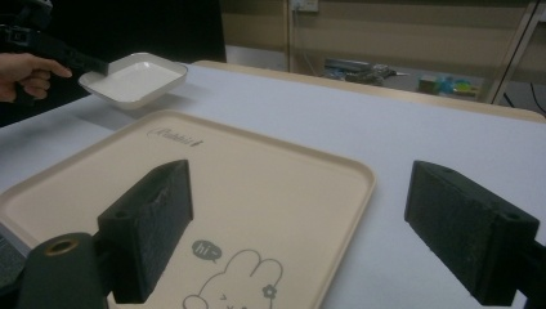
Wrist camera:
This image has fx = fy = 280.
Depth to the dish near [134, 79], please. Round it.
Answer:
Maybe 53cm.
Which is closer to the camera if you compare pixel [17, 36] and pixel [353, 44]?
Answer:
Going with pixel [17, 36].
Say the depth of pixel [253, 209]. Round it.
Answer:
30cm or so.
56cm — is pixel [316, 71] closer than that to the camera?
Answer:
no
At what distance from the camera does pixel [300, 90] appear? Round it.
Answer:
About 53cm.
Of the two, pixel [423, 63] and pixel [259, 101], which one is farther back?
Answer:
Pixel [423, 63].
